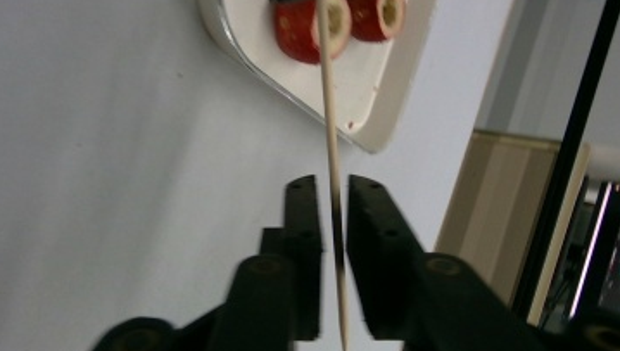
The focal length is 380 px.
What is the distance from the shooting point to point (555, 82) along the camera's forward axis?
1397 millimetres

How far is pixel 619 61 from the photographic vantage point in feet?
4.38

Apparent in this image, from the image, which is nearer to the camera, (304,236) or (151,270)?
(304,236)

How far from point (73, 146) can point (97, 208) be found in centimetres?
2.0

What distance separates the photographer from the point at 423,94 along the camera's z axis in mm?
298

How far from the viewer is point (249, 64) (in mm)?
121

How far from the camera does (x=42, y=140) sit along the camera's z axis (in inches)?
3.68

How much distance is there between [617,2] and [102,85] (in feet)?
4.60

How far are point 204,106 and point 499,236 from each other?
1.41 metres

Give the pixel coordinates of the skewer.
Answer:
(332, 149)

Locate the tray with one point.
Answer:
(297,87)

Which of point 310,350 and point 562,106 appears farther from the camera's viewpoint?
point 562,106

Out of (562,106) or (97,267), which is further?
(562,106)

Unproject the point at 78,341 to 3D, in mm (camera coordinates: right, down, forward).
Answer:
(-72, 52, 113)

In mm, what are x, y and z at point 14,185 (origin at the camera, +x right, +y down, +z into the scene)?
(-74, 3, 91)

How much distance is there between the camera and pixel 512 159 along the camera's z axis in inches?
53.30

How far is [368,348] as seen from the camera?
331 mm

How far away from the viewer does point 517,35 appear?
4.817 feet

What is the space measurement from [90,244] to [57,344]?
3.1 cm
